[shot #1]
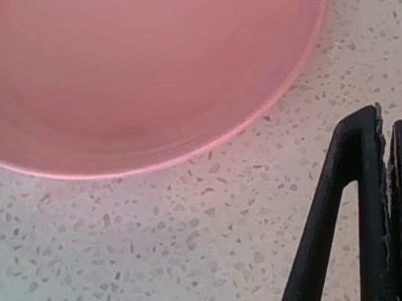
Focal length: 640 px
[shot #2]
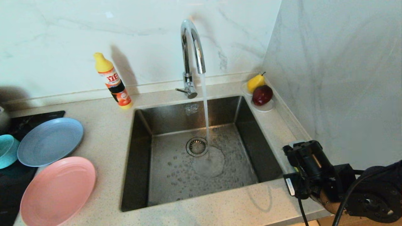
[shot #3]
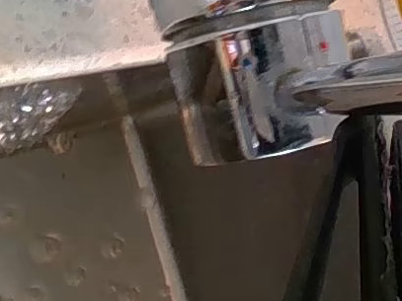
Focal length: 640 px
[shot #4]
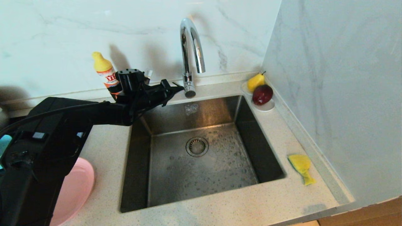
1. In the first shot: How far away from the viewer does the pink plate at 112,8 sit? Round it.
Along the camera's viewing axis, the pink plate at 112,8 is 35 cm out.
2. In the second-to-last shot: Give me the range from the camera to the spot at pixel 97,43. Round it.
By my estimate, the spot at pixel 97,43 is 20 cm from the camera.
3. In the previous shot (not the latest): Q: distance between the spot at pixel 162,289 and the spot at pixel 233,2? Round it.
distance from the spot at pixel 162,289 to the spot at pixel 233,2 is roughly 40 cm
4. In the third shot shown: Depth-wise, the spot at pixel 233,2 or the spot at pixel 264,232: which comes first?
Of the spot at pixel 233,2 and the spot at pixel 264,232, the camera is closer to the spot at pixel 233,2.
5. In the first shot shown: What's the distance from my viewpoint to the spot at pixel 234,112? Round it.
The image puts the spot at pixel 234,112 at a depth of 29 cm.
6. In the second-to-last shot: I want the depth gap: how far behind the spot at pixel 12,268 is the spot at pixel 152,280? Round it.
The extra depth of the spot at pixel 152,280 over the spot at pixel 12,268 is 8 cm.
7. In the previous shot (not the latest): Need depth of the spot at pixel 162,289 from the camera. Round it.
Along the camera's viewing axis, the spot at pixel 162,289 is 51 cm out.
